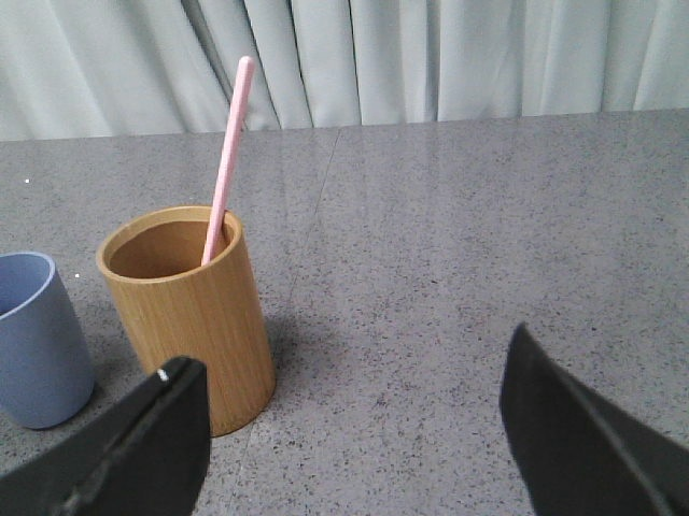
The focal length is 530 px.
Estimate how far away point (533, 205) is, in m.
0.542
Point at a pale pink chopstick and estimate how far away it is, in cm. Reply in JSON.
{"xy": [244, 70], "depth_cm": 30.9}
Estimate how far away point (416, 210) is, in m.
0.556
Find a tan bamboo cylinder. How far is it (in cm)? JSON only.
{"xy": [180, 306], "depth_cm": 28.5}
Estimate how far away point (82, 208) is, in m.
0.634
